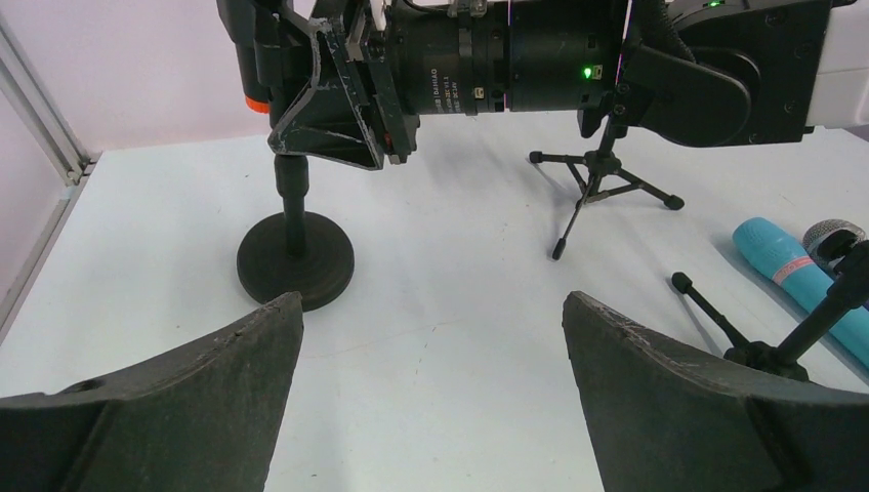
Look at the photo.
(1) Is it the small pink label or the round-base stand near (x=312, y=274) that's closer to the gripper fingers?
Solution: the round-base stand
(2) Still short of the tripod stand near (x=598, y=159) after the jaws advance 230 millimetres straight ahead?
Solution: yes
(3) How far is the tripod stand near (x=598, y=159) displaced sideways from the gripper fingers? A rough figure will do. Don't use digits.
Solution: one hundred eighty-one millimetres to the right
